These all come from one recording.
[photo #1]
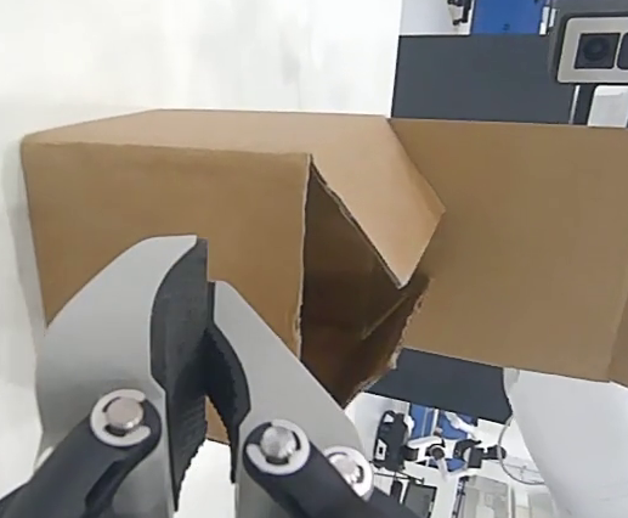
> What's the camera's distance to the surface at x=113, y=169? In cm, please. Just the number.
14.4
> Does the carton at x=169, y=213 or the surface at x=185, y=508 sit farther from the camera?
surface at x=185, y=508
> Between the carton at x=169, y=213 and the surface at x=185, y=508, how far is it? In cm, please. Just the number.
20.1
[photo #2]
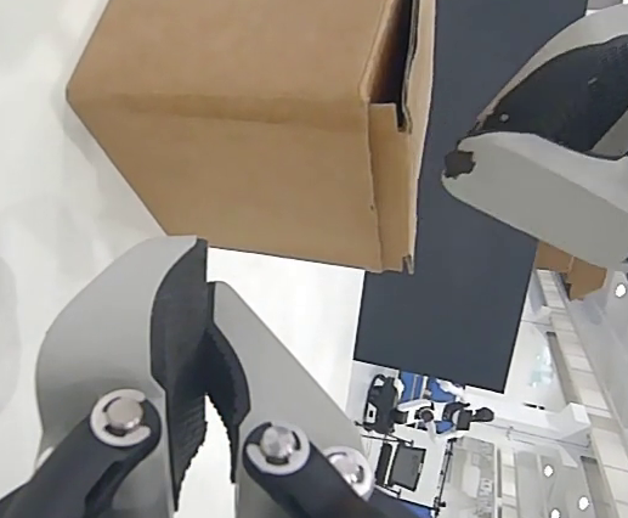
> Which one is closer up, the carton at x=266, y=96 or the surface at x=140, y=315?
surface at x=140, y=315
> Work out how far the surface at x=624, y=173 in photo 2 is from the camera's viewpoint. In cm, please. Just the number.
15.3
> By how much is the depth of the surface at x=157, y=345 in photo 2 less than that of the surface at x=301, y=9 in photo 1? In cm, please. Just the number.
26.0
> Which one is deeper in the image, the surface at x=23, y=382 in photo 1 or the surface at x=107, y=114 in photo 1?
surface at x=107, y=114 in photo 1
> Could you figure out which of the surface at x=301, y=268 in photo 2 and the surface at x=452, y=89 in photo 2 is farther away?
surface at x=452, y=89 in photo 2
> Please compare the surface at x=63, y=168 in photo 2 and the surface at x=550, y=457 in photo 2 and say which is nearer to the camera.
surface at x=63, y=168 in photo 2
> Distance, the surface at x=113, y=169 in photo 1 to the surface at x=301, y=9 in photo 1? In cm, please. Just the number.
24.6
